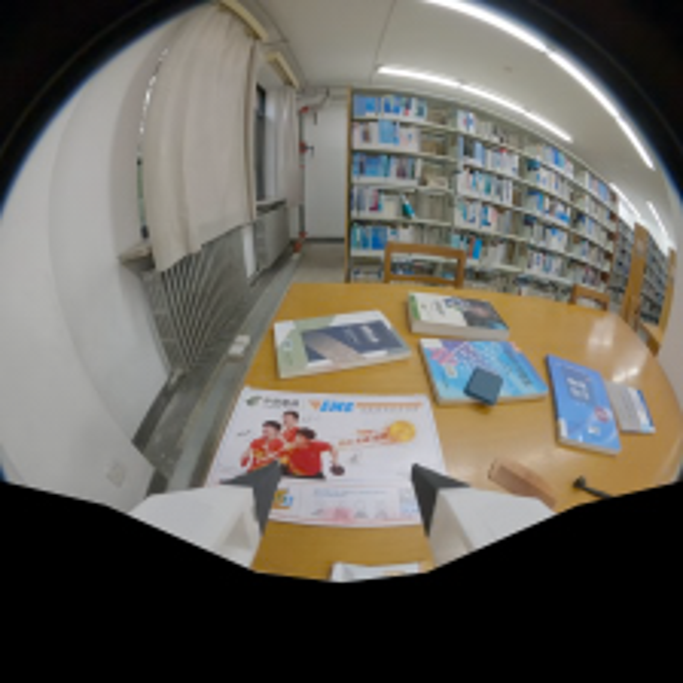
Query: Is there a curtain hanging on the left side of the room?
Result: Yes, a light-coloured curtain hangs on the left.
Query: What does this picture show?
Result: A gripper is held over a wooden table with books and a printed poster on it, in a room lined with full bookshelves.
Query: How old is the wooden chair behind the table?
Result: Can't tell from the photo.
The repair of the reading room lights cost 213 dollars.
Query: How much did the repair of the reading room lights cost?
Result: The repair cost 213 dollars.
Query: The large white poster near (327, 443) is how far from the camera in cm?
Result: 35.7 cm
